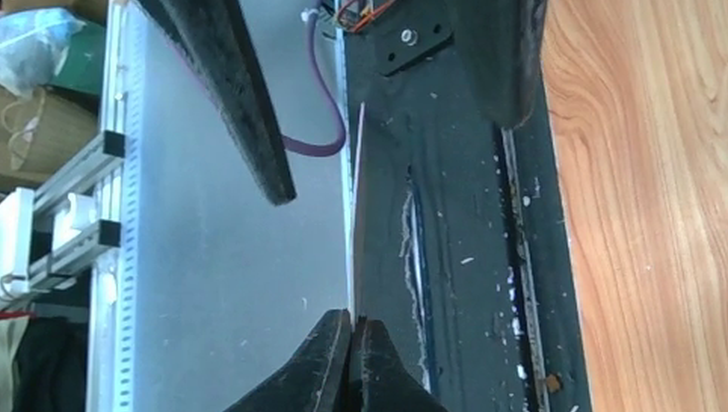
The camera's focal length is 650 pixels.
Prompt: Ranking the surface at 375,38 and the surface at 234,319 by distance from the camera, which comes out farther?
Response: The surface at 234,319

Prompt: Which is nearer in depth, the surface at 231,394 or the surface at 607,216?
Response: The surface at 607,216

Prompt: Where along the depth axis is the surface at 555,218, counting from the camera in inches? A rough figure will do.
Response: Approximately 13 inches

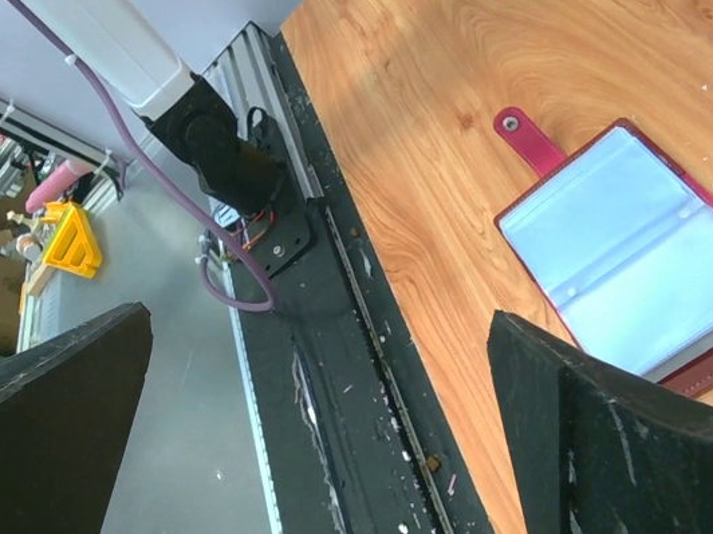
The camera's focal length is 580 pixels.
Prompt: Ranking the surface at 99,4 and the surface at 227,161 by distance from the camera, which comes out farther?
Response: The surface at 227,161

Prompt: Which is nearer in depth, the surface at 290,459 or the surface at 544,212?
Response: The surface at 544,212

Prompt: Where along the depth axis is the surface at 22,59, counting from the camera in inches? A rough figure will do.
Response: Approximately 28 inches

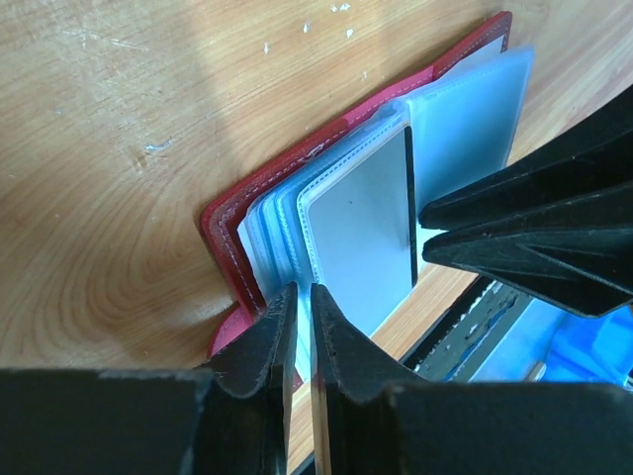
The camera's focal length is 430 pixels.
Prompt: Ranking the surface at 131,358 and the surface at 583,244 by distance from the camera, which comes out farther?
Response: The surface at 583,244

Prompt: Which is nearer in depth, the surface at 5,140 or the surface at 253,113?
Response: The surface at 5,140

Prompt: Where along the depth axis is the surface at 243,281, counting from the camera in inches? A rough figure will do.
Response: Approximately 5 inches

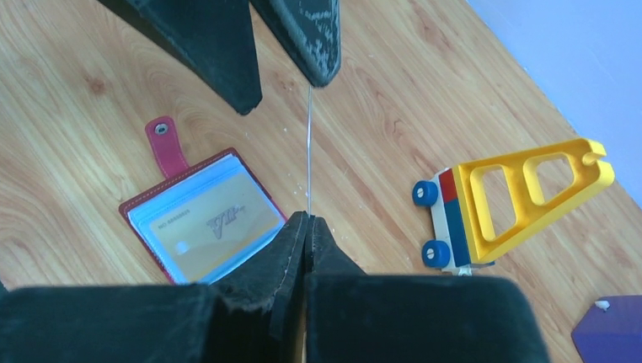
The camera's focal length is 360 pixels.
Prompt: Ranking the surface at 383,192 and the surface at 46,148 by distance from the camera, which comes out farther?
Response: The surface at 383,192

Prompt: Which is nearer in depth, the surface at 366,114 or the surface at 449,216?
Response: The surface at 449,216

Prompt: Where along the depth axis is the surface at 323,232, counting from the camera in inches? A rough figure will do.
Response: Approximately 5 inches

